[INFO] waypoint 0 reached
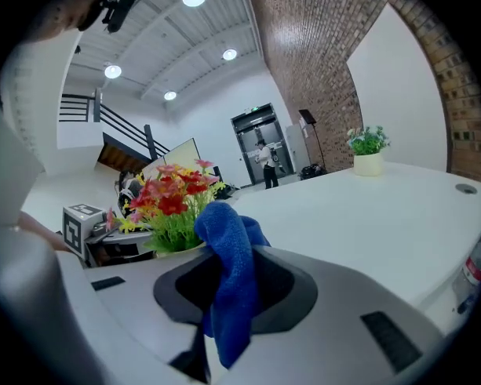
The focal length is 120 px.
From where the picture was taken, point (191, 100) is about 4.67 m away.
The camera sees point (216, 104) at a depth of 4.58 m.
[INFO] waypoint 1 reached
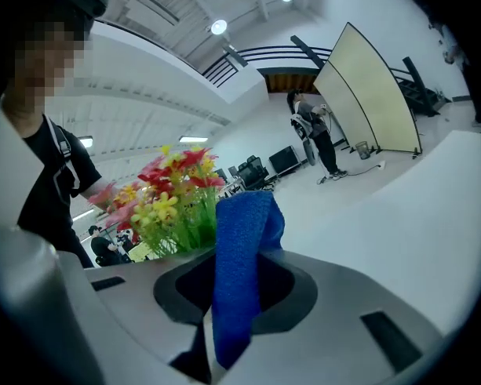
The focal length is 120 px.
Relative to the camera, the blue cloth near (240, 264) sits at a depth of 0.07 m.
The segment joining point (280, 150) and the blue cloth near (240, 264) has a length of 3.89 m.
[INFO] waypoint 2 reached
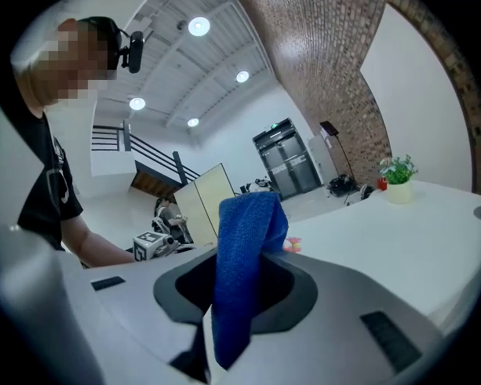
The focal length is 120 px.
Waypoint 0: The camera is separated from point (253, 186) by 5.17 m.
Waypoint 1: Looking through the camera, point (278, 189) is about 2.80 m away.
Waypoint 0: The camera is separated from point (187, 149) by 2.18 m.
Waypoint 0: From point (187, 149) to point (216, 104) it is 3.95 m.
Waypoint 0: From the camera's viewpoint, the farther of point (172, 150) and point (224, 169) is point (224, 169).
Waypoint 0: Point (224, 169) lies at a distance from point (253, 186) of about 1.57 m.
